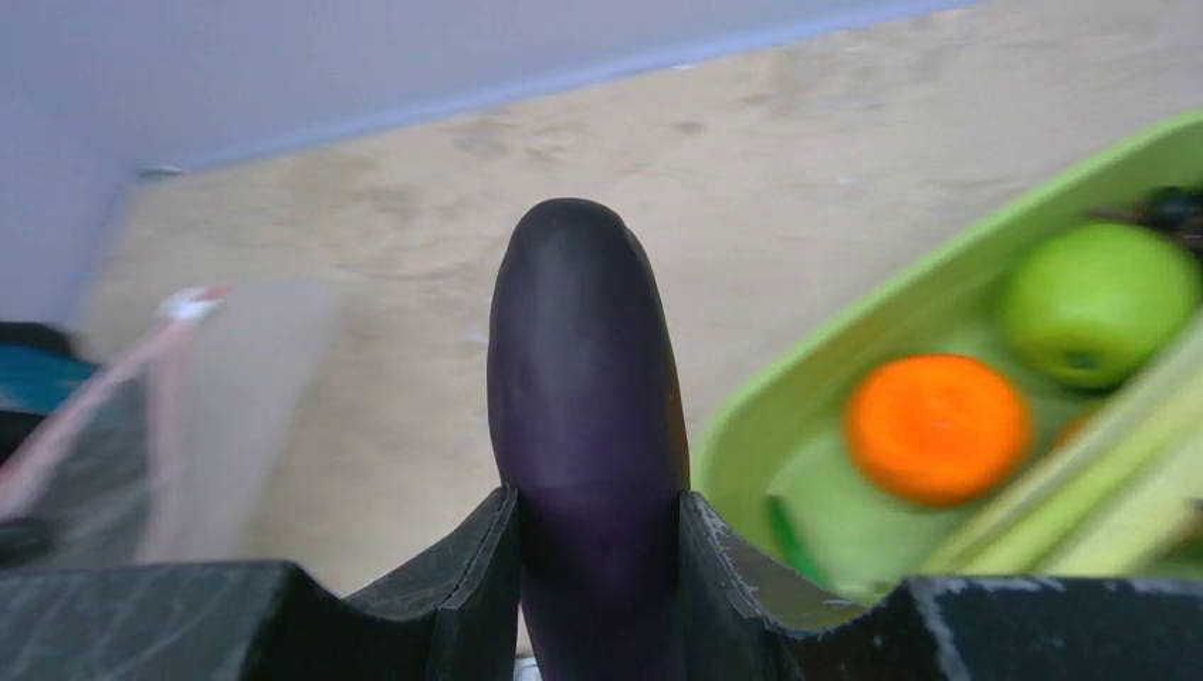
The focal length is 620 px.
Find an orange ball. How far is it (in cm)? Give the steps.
Location: (938, 419)
Endpoints: (850, 451), (1026, 407)
Size in pixels = sqrt((1026 - 850)^2 + (451 - 407)^2) = 181 px
Real size ≈ 8.4 cm
Depth = focal length * real size / size in pixels = 620 * 8.4 / 181 = 28.8 cm
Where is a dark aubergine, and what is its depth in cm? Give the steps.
Location: (586, 422)
Endpoints: (495, 457), (683, 430)
Size in pixels = sqrt((683 - 495)^2 + (457 - 430)^2) = 190 px
Real size ≈ 4.4 cm
Depth = focal length * real size / size in pixels = 620 * 4.4 / 190 = 14.4 cm
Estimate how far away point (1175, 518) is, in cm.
23.1
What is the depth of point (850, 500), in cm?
34.4
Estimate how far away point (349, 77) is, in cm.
59.4
